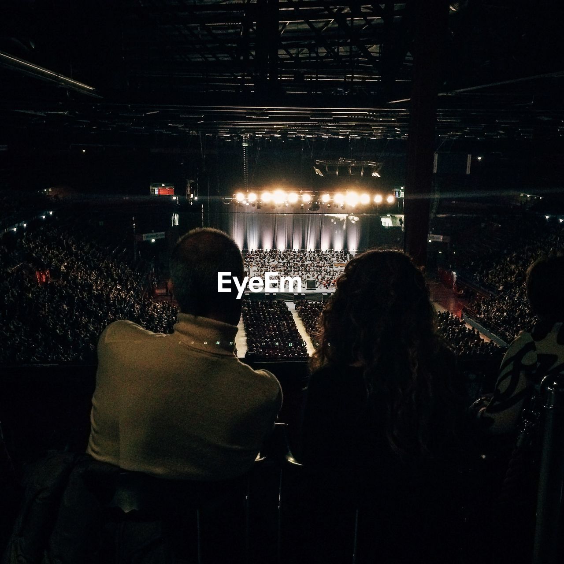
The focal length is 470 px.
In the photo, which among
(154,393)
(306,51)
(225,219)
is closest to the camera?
(154,393)

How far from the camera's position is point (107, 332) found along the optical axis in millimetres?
1373

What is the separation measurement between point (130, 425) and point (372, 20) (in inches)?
320

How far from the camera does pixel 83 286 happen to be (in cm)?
1419

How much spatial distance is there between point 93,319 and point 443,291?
537 inches

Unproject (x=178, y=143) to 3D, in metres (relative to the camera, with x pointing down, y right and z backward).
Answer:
(-5.97, -4.47, -20.14)

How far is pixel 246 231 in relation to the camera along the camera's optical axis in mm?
26422

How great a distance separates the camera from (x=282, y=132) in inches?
553

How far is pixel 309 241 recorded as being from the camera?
27141 mm

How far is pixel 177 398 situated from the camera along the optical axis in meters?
1.23

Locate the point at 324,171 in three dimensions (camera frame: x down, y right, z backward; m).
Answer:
(-4.74, 1.84, -19.94)

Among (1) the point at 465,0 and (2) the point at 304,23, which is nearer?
(1) the point at 465,0

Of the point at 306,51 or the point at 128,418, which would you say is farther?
the point at 306,51

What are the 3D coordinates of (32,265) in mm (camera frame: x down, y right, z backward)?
(-501, -7557, -14125)

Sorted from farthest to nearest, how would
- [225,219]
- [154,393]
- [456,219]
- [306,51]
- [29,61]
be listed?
[225,219] > [456,219] > [306,51] > [29,61] > [154,393]

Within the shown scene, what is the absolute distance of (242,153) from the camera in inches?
837

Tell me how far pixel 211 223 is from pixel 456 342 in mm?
16448

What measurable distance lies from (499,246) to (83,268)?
1630 cm

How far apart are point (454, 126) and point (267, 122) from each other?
4153mm

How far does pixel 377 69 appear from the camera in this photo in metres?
7.75

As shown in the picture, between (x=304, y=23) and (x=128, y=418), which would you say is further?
(x=304, y=23)

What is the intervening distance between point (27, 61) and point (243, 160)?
1830cm

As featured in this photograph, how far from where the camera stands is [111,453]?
132cm
